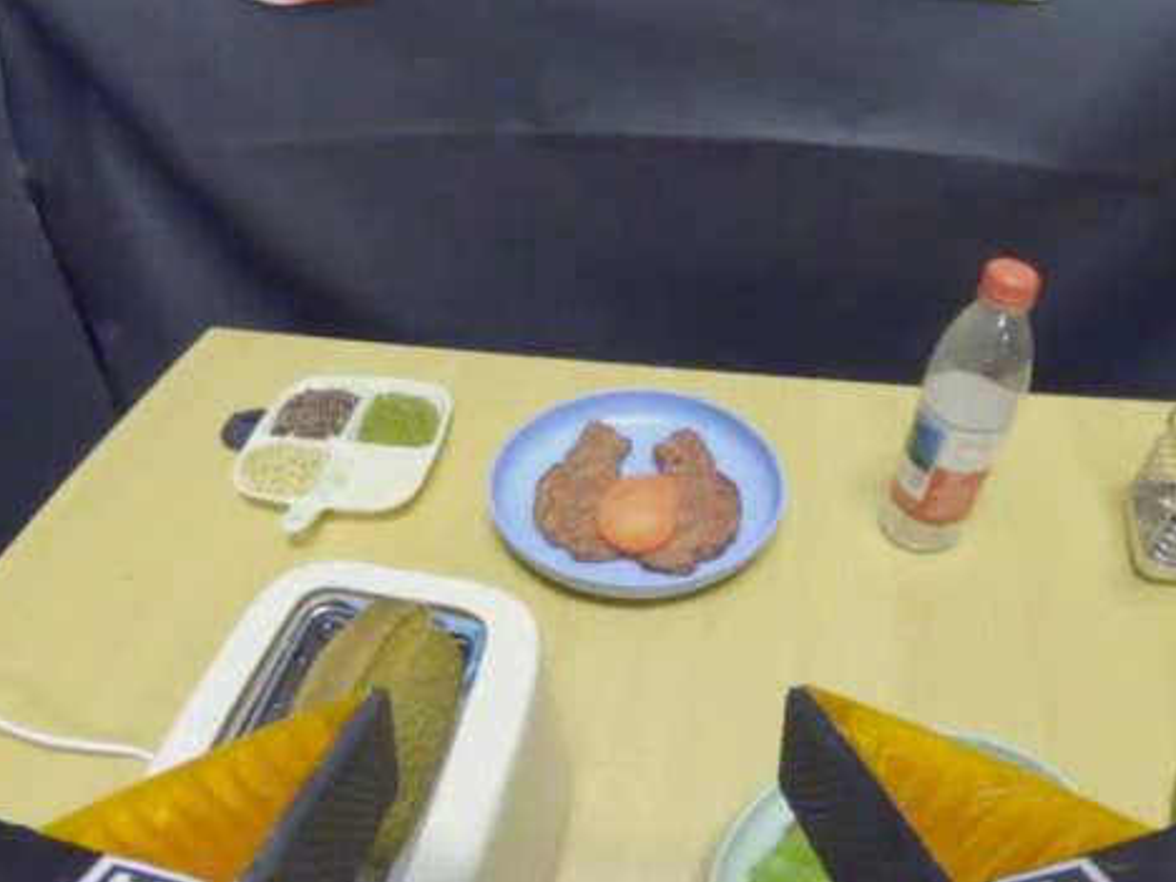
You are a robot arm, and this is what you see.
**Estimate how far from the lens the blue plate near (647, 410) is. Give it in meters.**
About 0.625 m.

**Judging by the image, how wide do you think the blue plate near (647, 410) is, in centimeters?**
About 20.3 cm.

